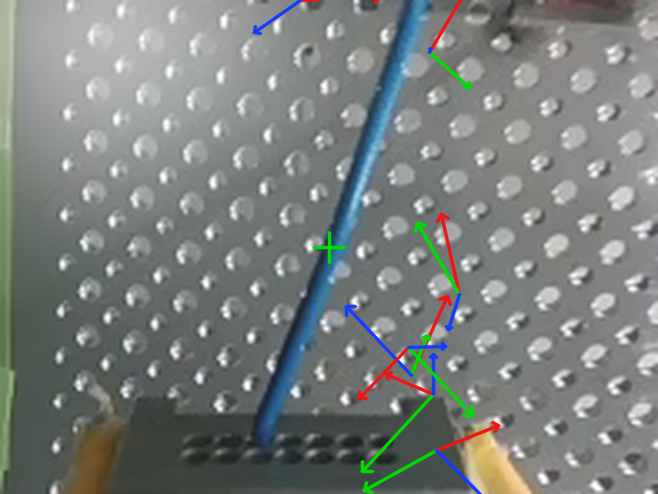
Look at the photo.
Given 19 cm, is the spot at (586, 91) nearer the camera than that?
No.

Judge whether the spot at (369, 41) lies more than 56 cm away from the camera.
No.

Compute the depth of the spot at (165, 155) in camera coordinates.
It's roughly 39.1 cm from the lens.

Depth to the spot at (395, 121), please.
Somewhere near 37.9 cm.

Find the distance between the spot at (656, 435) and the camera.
Around 38.7 cm.

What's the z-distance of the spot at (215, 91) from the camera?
It's 38.5 cm away.

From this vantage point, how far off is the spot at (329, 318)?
About 39.7 cm.

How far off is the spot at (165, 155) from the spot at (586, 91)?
Roughly 15.8 cm in a straight line.

